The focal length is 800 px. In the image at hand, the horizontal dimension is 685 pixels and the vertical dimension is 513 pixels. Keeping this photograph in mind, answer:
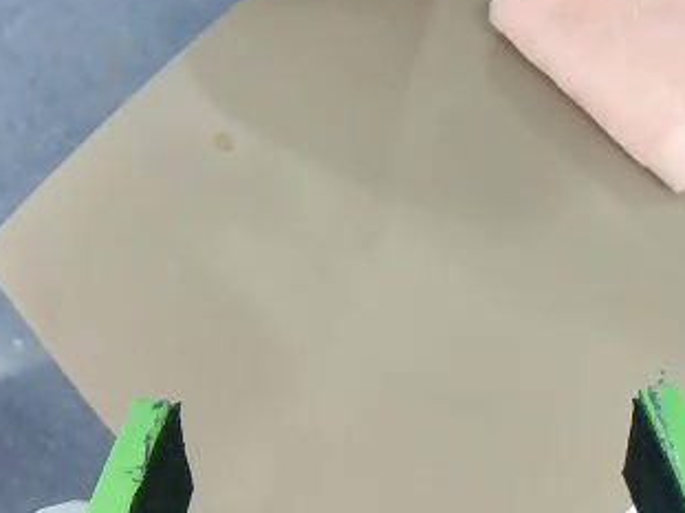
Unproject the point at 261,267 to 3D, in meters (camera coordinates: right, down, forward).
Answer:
(-0.073, 0.010, 0.716)

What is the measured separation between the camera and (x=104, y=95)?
5.640 ft

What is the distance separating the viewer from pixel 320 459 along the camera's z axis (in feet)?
2.245

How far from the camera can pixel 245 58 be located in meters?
0.750

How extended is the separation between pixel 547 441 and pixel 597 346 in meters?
0.094

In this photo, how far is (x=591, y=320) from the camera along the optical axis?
0.680 meters

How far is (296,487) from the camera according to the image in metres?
0.682

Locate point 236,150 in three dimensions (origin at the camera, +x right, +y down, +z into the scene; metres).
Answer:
(-0.099, -0.097, 0.736)

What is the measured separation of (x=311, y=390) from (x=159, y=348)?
0.144 metres

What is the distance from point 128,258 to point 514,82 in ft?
1.297

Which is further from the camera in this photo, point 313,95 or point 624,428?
point 313,95

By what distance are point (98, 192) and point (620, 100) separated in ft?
1.604

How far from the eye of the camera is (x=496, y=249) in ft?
2.288

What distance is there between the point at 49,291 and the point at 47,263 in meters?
0.028

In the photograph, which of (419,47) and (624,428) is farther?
(419,47)

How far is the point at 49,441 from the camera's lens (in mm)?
1617

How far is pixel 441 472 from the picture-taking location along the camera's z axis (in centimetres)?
67.2

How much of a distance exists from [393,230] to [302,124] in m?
0.130

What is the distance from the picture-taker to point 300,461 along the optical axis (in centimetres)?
68.6

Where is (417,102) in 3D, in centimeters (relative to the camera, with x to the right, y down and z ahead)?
(6.8, -14.2, 72.6)
